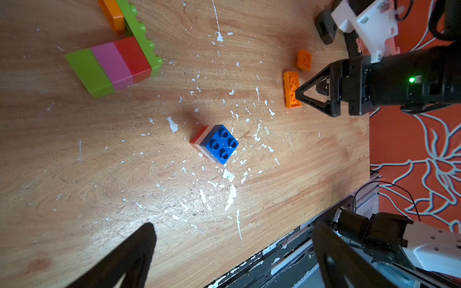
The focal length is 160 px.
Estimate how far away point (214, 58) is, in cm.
23.8
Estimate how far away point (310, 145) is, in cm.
36.9
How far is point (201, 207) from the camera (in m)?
0.234
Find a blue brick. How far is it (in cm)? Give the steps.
Location: (220, 143)
Edge pixels: (210, 154), (230, 133)
Size in the image = √((230 − 210)² + (154 − 133)²) = 29 px
Real size ≈ 3.2 cm
Depth = focal length × real size ÷ size in the image = 160 × 3.2 ÷ 29 = 17.7 cm
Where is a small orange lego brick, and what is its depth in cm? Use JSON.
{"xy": [290, 76], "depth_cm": 30.8}
